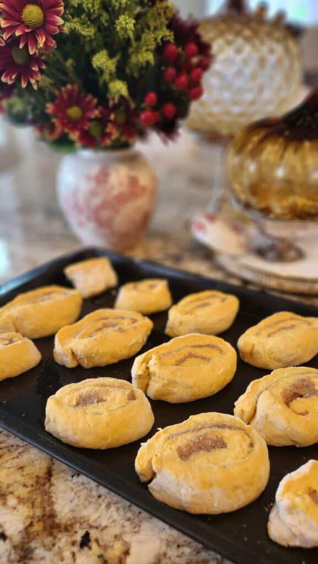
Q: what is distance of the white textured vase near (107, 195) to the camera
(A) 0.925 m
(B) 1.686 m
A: A
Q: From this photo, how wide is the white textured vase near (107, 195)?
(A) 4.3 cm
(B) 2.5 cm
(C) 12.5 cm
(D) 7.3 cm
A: C
